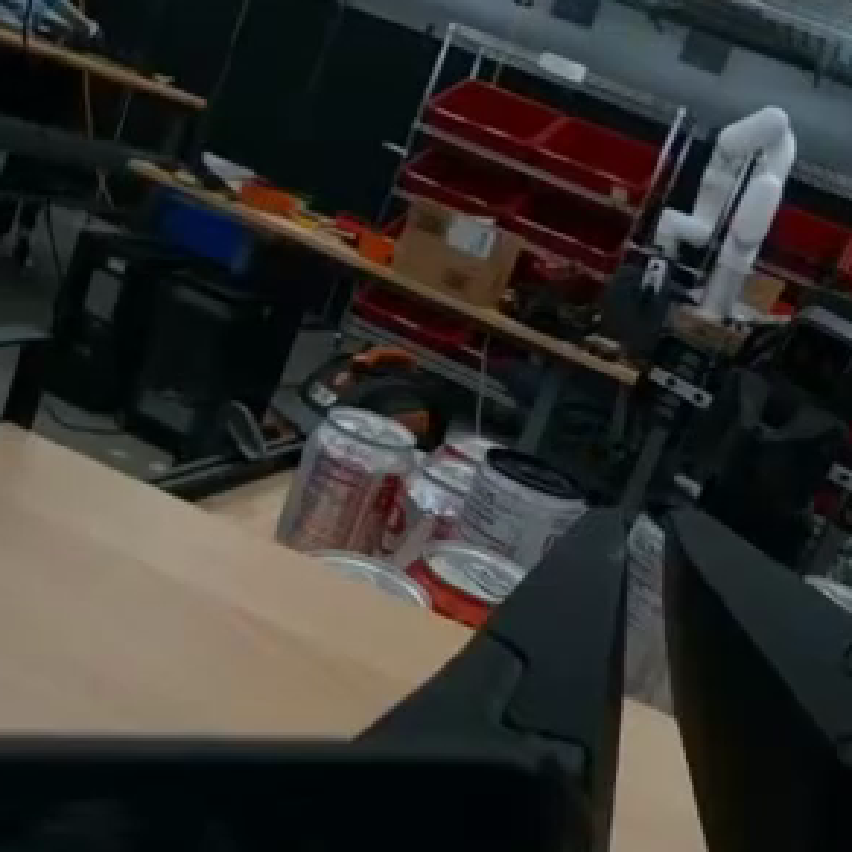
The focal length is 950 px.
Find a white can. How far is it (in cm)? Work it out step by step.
Pixel: (360, 447)
Edge pixels: (298, 467), (391, 501)
Size in the image = sqrt((391 - 298)^2 + (501 - 467)^2) = 99 px
True size: about 5.6 cm
Depth = focal length * true size / size in the image = 950 * 5.6 / 99 = 53.7 cm
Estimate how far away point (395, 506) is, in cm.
51.8
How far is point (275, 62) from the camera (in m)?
3.775
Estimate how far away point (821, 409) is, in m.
0.582
